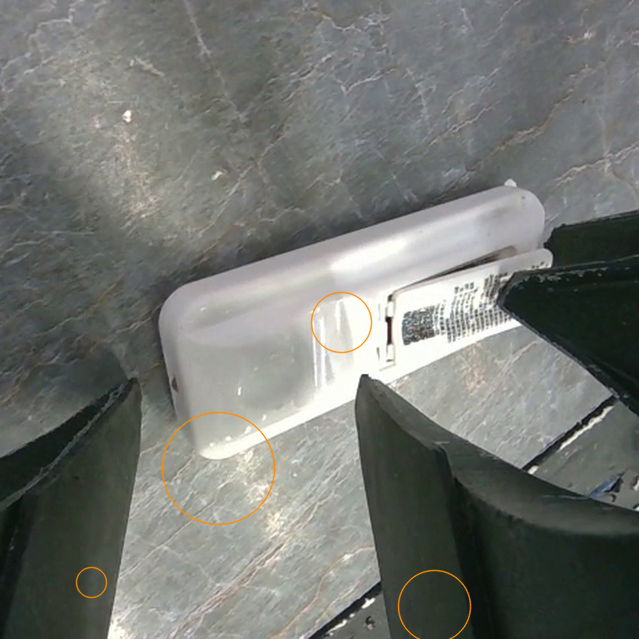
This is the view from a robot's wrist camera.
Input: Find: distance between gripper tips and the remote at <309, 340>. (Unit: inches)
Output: 0.8in
